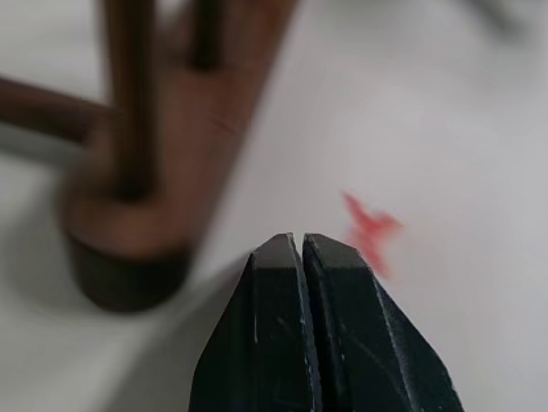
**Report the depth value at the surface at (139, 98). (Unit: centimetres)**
~7.1 centimetres

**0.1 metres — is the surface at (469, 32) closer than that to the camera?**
no

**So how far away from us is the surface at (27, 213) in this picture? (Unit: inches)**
~3.9 inches

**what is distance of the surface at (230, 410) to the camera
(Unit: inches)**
~2.3 inches

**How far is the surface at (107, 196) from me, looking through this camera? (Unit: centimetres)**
~8.4 centimetres

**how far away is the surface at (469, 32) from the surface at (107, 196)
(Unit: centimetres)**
~14.9 centimetres

